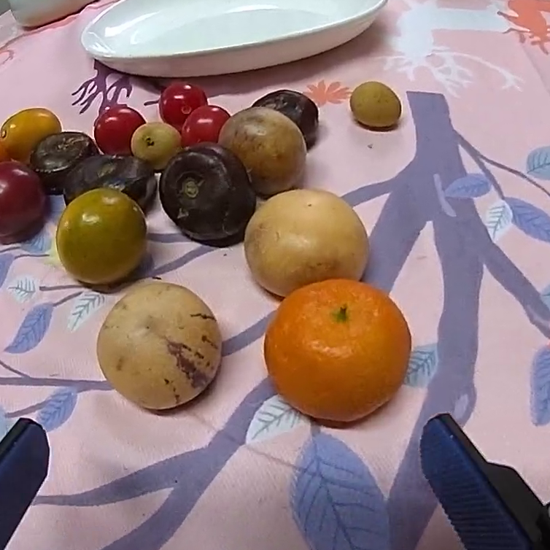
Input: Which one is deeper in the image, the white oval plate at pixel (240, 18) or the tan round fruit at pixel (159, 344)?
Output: the white oval plate
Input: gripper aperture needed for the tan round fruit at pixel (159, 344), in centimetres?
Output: ~3.8 cm
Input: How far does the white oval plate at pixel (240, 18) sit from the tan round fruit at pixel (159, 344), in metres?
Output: ~0.330 m
